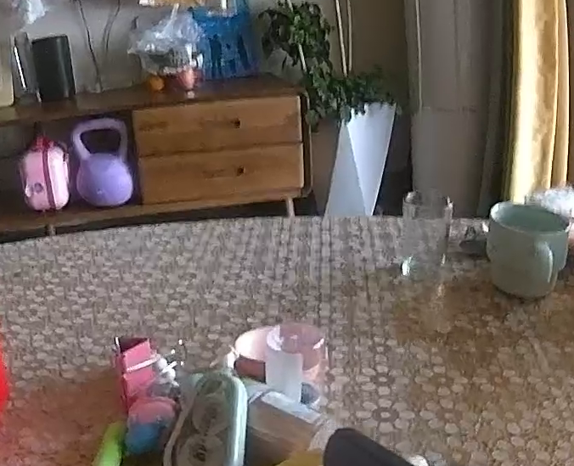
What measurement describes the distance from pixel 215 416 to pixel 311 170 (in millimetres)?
1638

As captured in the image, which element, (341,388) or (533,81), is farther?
(533,81)

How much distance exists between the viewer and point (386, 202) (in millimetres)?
2190

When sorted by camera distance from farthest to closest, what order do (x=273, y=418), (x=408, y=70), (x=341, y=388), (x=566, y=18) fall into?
(x=408, y=70) → (x=566, y=18) → (x=341, y=388) → (x=273, y=418)

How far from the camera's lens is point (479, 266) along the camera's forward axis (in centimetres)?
68.2

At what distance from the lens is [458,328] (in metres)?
0.558

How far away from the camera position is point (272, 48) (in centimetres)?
196.0

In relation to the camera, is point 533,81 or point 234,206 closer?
point 533,81

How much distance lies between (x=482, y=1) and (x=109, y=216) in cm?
131.3

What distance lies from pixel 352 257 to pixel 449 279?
0.116 m

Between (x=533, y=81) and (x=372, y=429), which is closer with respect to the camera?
(x=372, y=429)

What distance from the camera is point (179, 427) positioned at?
379 mm

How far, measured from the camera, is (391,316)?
583mm

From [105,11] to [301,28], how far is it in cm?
64.7

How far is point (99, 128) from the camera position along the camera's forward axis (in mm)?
1822

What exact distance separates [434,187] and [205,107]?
783 mm

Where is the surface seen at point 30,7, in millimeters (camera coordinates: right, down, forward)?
(-747, -710, 1738)

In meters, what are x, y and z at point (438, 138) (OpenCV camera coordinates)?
(0.492, -0.300, 1.974)

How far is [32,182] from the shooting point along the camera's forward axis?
1.760 meters

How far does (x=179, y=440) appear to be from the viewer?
0.376 metres

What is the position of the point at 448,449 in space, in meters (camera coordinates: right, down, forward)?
(0.116, 0.143, 0.407)

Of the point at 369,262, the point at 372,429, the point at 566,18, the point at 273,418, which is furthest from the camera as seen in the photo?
the point at 566,18

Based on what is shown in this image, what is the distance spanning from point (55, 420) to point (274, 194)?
1539 millimetres
